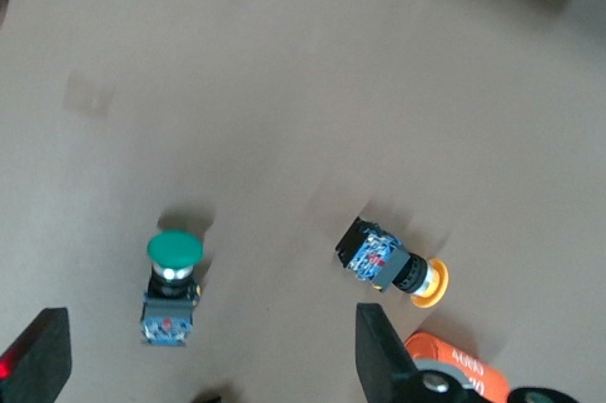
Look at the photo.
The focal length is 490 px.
Was the camera aimed too far right to have the yellow-capped button located at (395, 263) centred?
no
Shifting my gaze from the green-capped button located at (173, 284) to the yellow-capped button located at (395, 263) in this shot, do my eyes move left or right?
right
